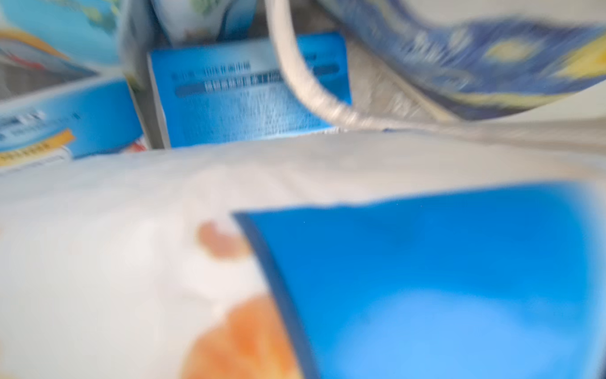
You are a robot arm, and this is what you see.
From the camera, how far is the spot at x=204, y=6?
6.7 in
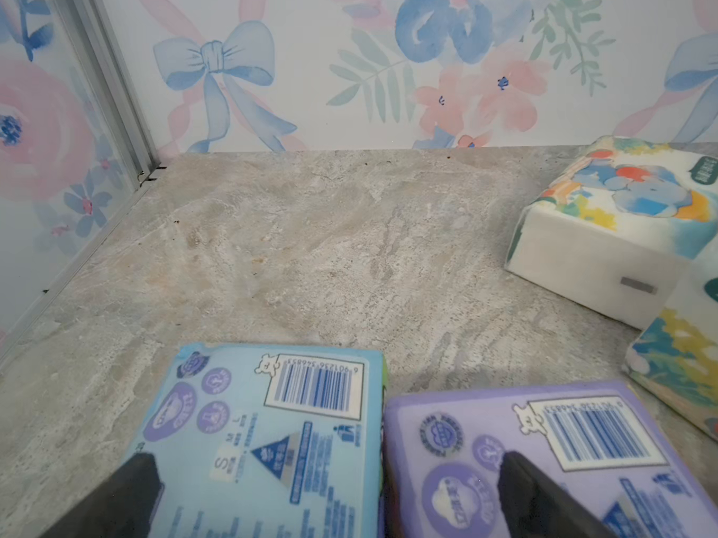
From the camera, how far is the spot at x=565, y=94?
16.6 in
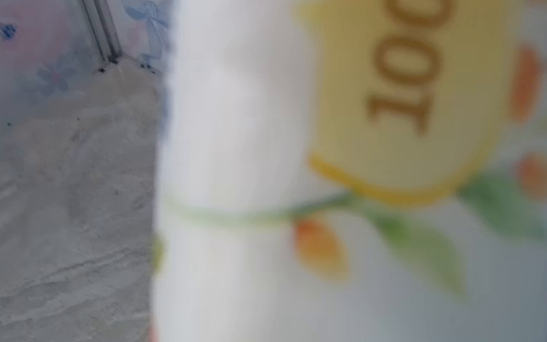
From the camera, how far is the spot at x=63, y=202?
27.2 in
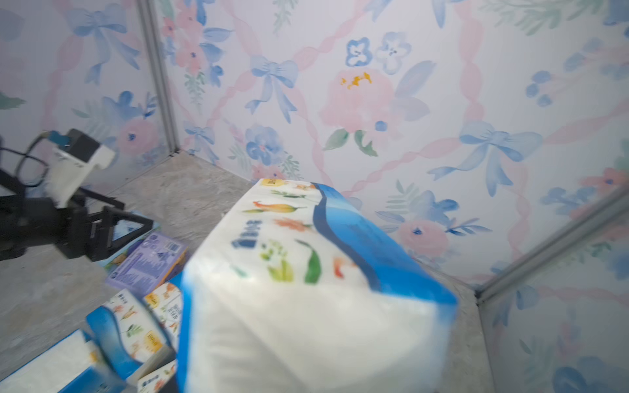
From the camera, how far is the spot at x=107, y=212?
11.7 in
